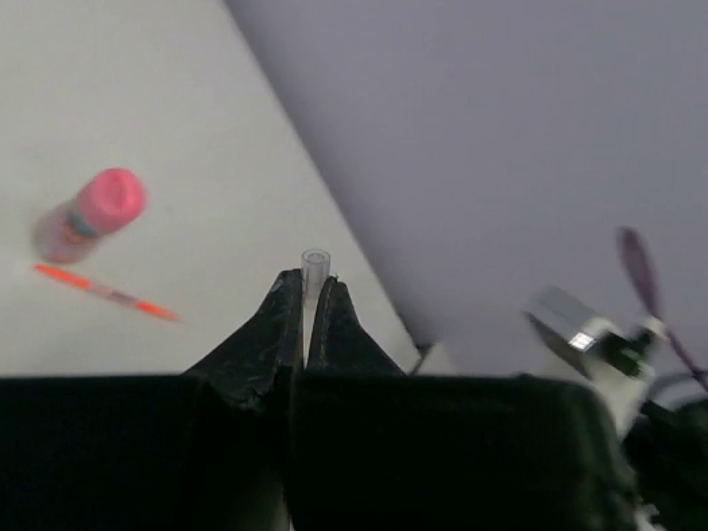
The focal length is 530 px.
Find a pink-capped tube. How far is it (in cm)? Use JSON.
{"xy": [91, 213], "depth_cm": 38.3}
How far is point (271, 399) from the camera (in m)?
0.067
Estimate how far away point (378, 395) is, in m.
0.033
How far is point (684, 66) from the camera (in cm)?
55.3
